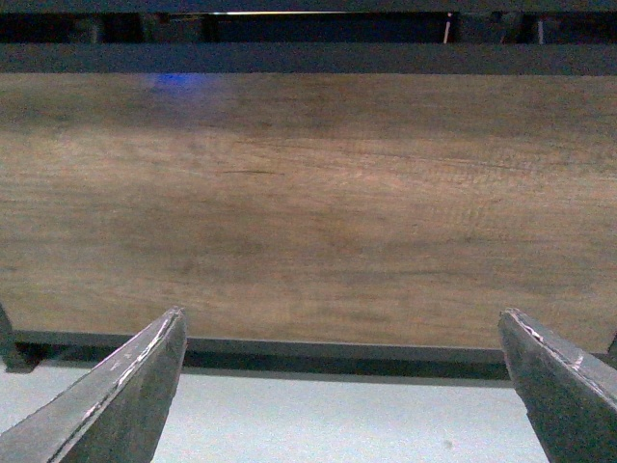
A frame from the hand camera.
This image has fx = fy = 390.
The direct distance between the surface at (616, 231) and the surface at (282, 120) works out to 43.3 centimetres.
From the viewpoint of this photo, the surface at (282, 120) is 43.0 centimetres away.
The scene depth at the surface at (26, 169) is 47.7 centimetres.
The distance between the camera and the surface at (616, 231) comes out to 47.4 centimetres.
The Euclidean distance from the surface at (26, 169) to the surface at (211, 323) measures 32.3 centimetres.
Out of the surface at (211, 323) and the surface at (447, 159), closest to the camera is the surface at (447, 159).
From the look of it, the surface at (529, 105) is 40.9 centimetres from the camera.
